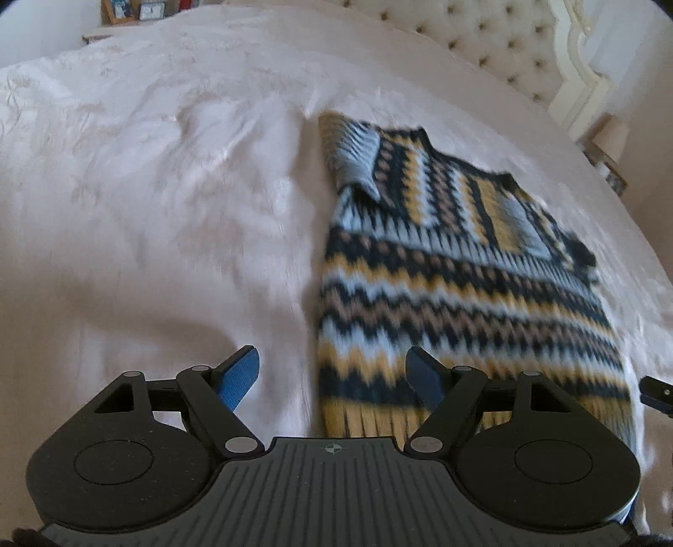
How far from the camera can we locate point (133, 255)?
15.0 cm

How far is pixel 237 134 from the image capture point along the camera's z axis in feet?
0.837

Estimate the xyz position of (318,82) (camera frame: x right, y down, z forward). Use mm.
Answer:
(-20, -296, 392)

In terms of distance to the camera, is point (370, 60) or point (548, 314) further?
point (370, 60)

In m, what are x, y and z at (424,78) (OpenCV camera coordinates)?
(0.230, -0.516, 0.639)

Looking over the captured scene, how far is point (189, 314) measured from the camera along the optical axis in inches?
5.94

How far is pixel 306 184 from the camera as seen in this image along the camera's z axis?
0.839ft

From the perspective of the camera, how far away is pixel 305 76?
396 mm

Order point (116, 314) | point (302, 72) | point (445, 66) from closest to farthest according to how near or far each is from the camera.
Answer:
point (116, 314) < point (302, 72) < point (445, 66)

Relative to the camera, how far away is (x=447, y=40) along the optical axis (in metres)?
0.922

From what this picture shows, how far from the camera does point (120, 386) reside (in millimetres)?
77

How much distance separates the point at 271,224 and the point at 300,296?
0.195 feet

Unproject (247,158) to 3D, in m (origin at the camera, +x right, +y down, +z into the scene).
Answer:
(-0.071, -0.106, 0.242)

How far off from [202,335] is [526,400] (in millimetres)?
143

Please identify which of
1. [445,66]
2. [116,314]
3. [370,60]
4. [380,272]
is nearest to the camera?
[116,314]

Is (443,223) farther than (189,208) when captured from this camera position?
Yes

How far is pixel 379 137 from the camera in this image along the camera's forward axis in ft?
1.047

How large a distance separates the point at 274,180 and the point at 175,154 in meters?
0.084

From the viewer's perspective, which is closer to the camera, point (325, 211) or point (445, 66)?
point (325, 211)

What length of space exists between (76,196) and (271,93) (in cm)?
26.5

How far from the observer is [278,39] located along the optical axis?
517mm

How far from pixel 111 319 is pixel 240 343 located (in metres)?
0.070

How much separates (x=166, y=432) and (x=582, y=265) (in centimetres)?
46.8
